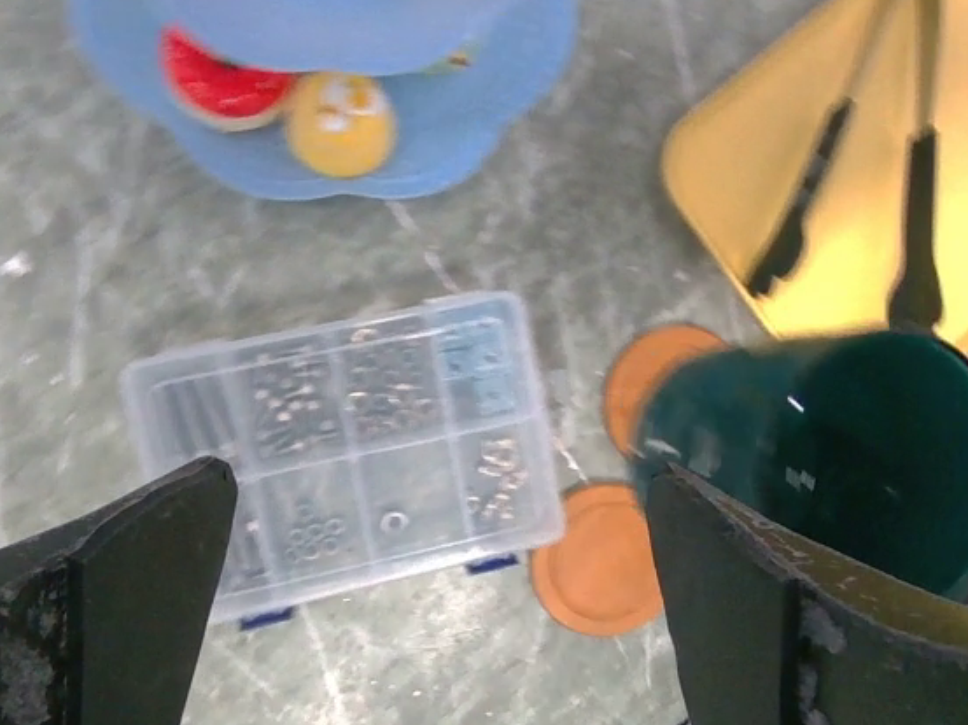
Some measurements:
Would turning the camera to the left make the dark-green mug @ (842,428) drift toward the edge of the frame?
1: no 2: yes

2: yes

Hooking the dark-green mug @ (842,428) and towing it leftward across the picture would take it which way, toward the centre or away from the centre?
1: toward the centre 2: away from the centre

1: toward the centre

